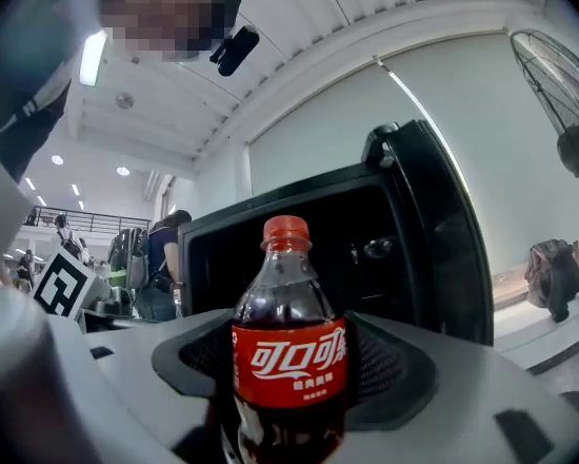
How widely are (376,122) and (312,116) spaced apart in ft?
2.11

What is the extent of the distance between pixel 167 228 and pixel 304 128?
148.7cm

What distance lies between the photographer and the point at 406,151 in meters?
0.12

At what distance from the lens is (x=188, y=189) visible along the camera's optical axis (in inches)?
102.71

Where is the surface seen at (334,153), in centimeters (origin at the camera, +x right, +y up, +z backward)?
(35.8, 63.6, -118.3)

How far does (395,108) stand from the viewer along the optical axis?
2.895ft

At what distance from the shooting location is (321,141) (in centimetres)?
126.3

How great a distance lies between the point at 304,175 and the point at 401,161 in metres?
1.29

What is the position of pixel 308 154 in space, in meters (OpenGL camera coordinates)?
(0.171, 0.693, -1.334)

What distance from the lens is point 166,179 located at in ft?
16.78

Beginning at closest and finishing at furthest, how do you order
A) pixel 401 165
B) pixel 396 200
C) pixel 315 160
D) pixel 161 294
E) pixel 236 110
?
pixel 401 165 < pixel 396 200 < pixel 161 294 < pixel 315 160 < pixel 236 110

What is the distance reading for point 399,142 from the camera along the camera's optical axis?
0.13 meters

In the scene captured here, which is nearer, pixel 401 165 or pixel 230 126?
pixel 401 165

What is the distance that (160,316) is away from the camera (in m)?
0.79

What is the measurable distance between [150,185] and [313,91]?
23.290ft

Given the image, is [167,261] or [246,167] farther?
[246,167]

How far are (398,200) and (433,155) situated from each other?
0.192 feet

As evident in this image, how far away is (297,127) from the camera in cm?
144.5

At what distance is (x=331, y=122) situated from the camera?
3.990 ft

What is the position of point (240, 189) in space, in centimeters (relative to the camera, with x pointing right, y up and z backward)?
(-53.6, 46.7, -167.4)

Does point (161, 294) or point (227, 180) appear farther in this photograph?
point (227, 180)

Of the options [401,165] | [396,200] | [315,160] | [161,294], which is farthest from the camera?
[315,160]

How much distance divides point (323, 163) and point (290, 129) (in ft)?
2.11
